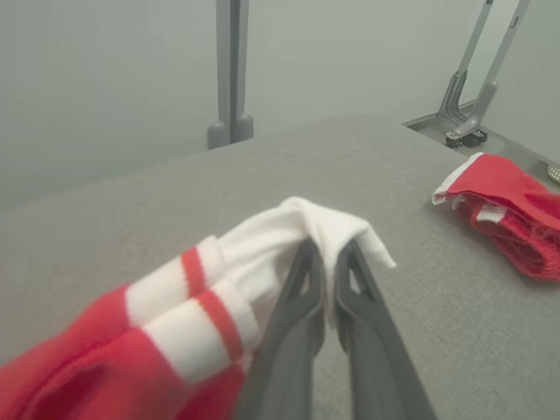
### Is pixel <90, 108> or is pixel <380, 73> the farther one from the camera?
pixel <380, 73>

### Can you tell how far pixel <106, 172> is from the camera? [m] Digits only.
0.690

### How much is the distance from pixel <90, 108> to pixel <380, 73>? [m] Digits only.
0.767

